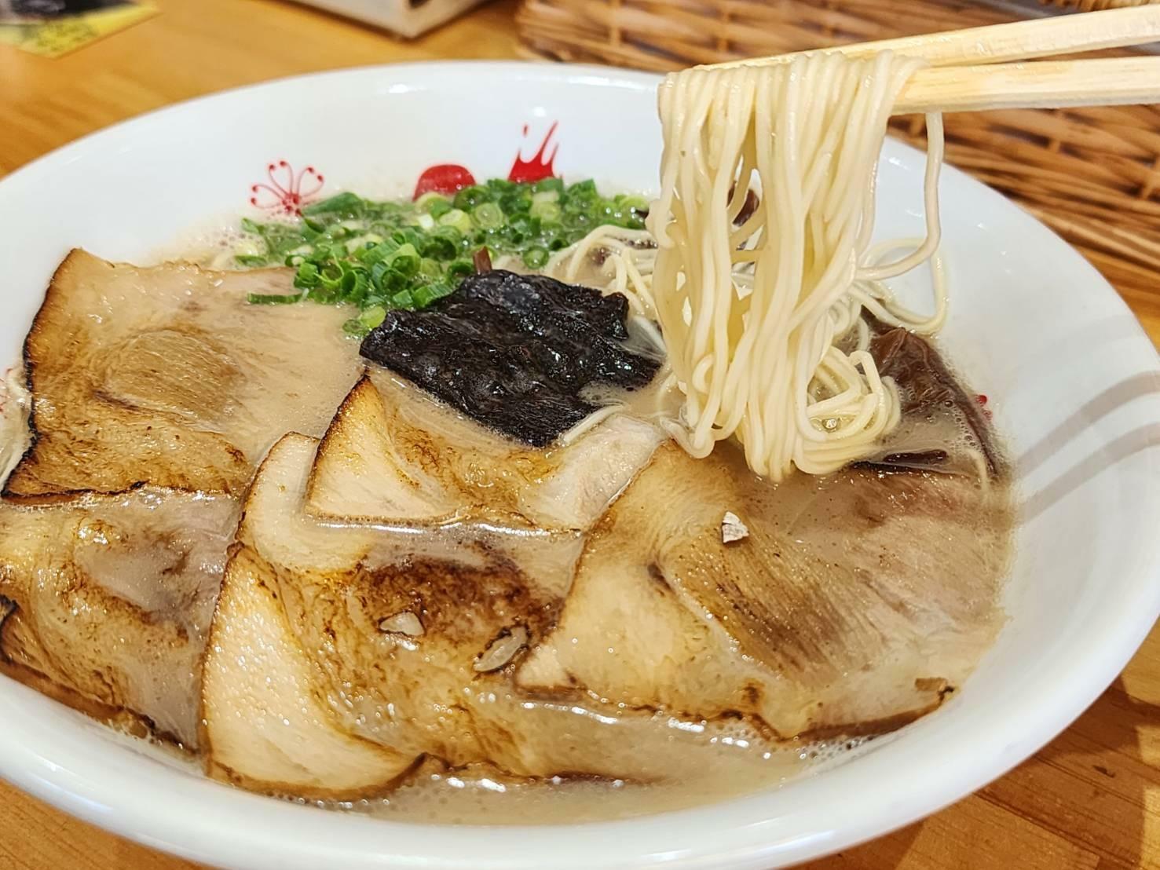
| length (the scallion garnish) | 9.0 centimeters |
| object length the sliced chashu pork at 408,659 | 8.1 centimeters |
| the sheet of nori seaweed max extent | 5.5 centimeters |
